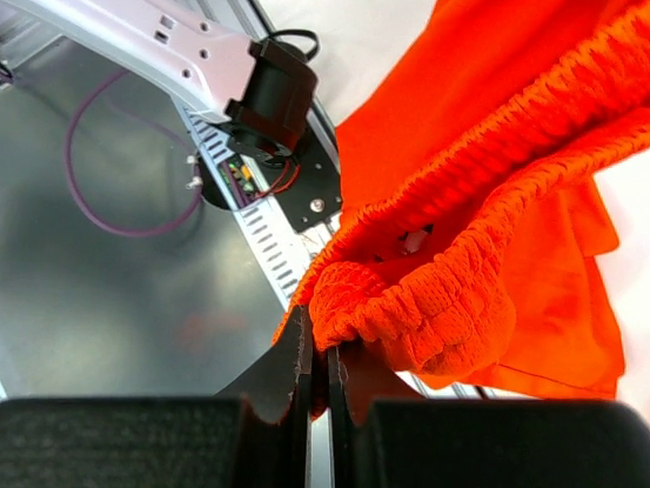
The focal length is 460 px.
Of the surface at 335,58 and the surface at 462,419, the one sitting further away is the surface at 335,58.
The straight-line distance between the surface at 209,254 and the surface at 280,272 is 8.1 centimeters.
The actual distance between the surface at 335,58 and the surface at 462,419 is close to 51.2 centimeters.
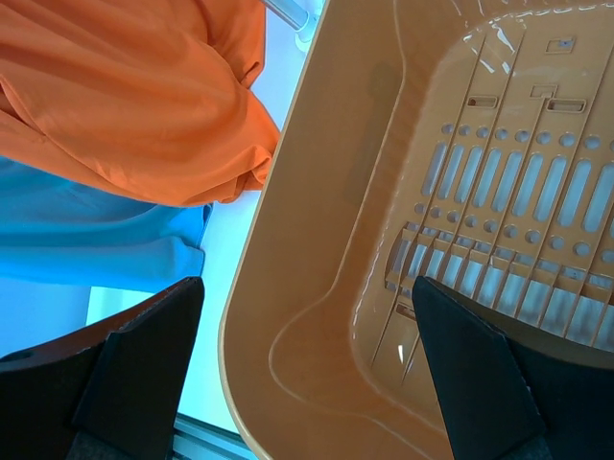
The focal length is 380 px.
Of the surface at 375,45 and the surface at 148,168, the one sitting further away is the surface at 148,168.
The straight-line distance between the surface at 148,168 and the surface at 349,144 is 23.0 centimeters.
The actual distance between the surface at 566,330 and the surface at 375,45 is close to 25.3 centimeters.
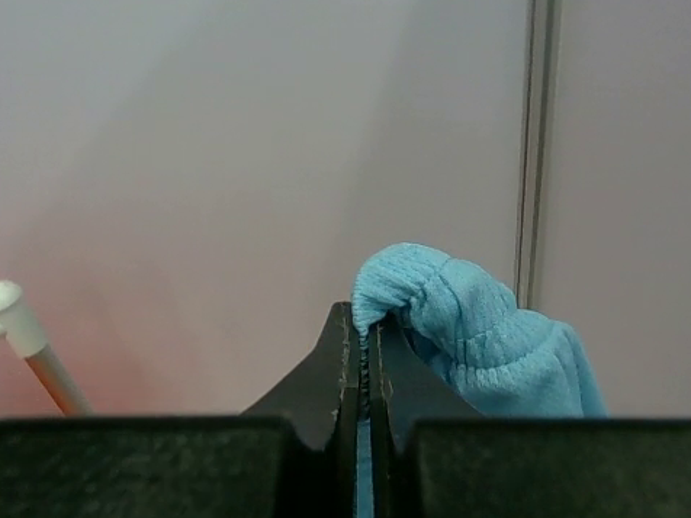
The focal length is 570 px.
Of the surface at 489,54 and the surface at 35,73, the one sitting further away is the surface at 489,54.
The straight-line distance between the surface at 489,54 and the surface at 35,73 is 50.0 centimeters.
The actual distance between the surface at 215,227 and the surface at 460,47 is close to 36.9 centimeters.
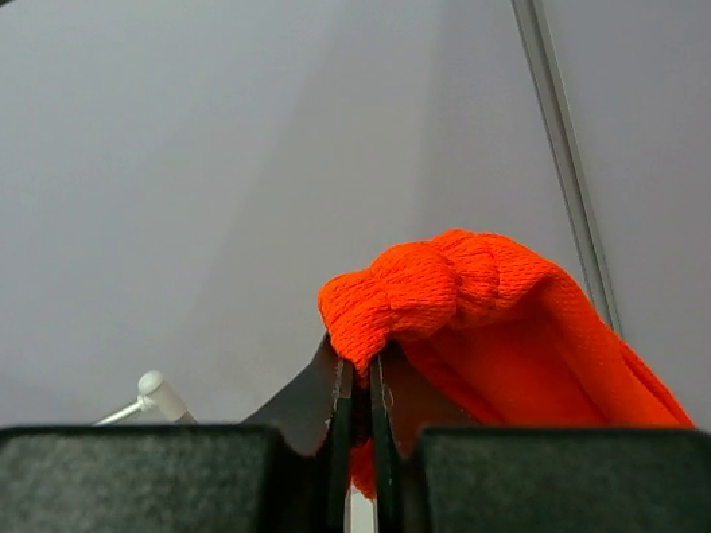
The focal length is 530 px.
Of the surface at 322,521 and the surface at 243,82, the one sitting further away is the surface at 243,82.
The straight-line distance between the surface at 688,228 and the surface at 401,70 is 39.3 centimeters.
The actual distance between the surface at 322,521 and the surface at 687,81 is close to 55.2 centimeters.
